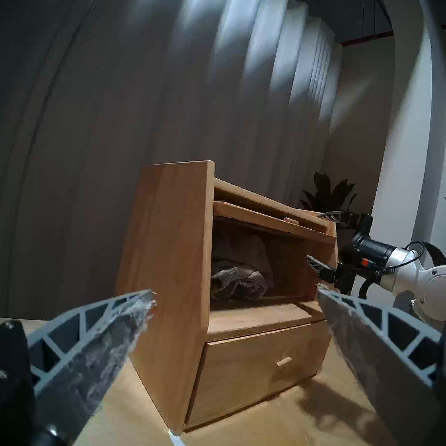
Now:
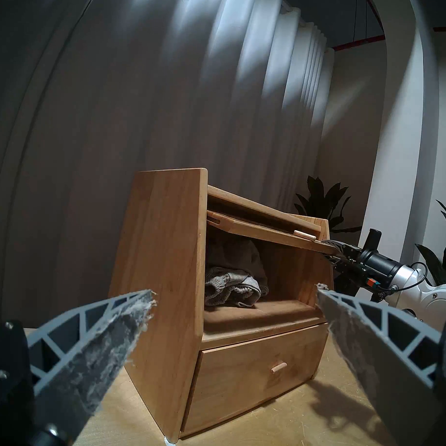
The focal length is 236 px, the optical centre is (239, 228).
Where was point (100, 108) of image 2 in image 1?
[107, 103]
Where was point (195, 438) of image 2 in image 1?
[199, 431]
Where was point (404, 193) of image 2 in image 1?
[412, 190]
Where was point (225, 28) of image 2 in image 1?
[232, 23]
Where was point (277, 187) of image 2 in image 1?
[284, 184]
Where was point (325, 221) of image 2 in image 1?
[332, 216]
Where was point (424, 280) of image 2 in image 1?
moved
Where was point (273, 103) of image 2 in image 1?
[281, 99]
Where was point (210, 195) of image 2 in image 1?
[216, 187]
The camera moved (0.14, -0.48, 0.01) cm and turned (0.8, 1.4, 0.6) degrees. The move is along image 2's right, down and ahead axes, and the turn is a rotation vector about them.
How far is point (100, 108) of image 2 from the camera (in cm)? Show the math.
Match in image 1: (107, 103)
Lens distortion: too large to triangulate
Depth by eye ~ 89.4 cm
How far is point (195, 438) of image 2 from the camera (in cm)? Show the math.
Match in image 1: (199, 431)
Lens distortion: too large to triangulate
Depth by eye ~ 30.5 cm
